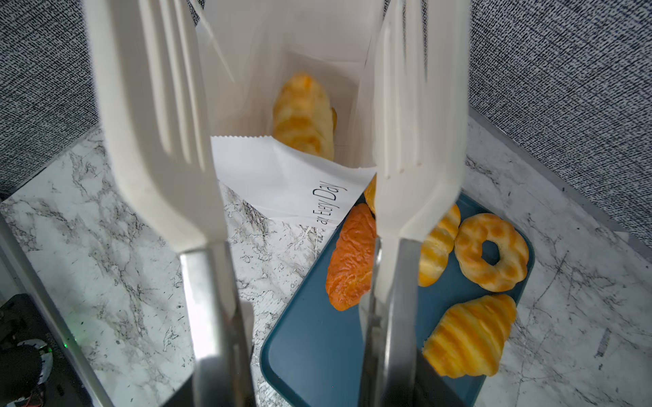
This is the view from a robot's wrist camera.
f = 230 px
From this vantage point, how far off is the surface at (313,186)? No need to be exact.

Approximately 16 cm

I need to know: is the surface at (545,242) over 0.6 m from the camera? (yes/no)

No

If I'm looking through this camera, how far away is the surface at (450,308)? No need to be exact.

Approximately 32 cm

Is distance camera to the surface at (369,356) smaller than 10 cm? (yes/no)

Yes

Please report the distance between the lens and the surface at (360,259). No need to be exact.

Approximately 31 cm

